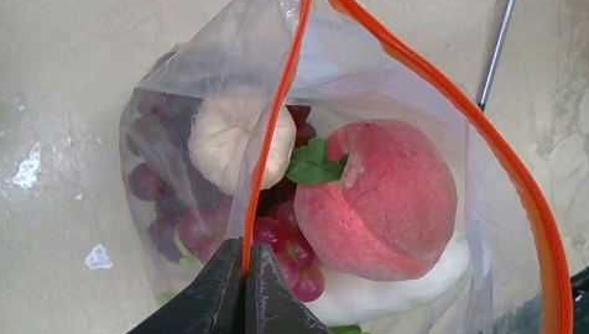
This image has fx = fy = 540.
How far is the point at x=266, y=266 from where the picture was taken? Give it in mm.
About 120 mm from the camera.
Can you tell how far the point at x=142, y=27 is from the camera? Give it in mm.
The point at x=142, y=27 sits about 331 mm away.
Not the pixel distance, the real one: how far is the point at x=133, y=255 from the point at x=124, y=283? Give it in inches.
I'd say 0.8 in.
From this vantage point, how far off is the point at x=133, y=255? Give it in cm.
It's about 34.5 cm away.
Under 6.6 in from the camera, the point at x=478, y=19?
No
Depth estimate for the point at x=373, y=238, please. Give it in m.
Somewhere near 0.228 m.
